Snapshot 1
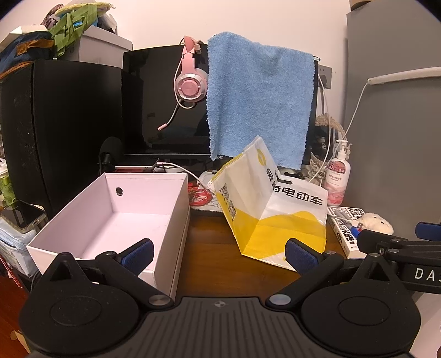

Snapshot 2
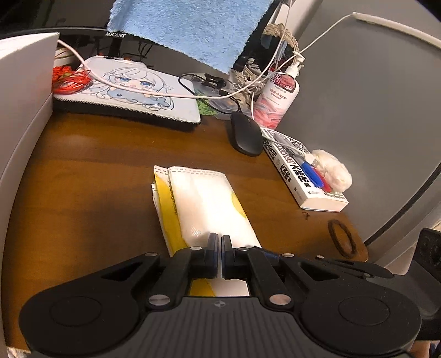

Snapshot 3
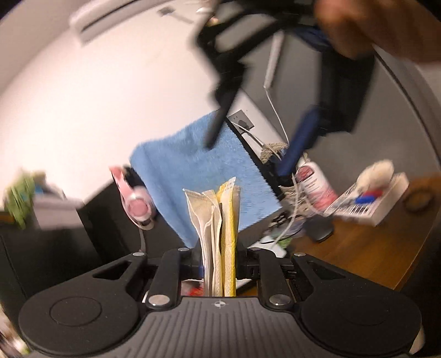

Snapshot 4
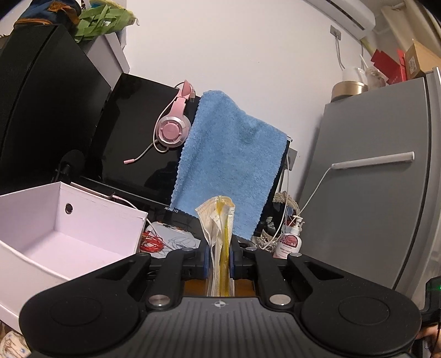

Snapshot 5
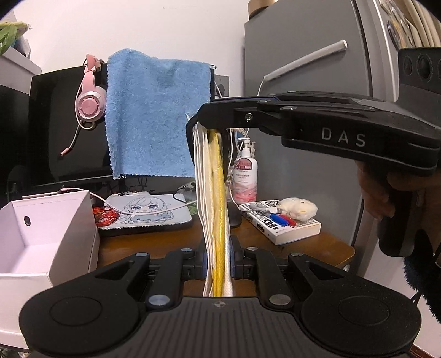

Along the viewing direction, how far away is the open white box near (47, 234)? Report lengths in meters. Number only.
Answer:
0.17
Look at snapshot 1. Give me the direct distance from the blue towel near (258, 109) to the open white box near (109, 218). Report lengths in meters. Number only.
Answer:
0.49
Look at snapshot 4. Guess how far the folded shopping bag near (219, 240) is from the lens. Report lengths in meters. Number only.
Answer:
0.12
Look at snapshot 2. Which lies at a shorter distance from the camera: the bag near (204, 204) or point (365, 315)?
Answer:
point (365, 315)
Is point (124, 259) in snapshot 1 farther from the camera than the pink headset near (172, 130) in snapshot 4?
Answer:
No.
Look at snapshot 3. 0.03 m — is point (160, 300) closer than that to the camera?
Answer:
No.
